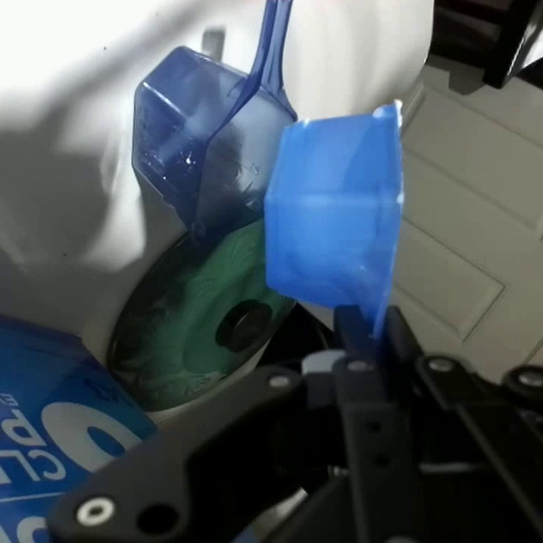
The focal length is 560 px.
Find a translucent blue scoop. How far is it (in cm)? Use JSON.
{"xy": [214, 113], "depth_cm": 26.8}
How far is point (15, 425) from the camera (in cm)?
22.1
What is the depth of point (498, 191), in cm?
147.4
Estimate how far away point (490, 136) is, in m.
1.459
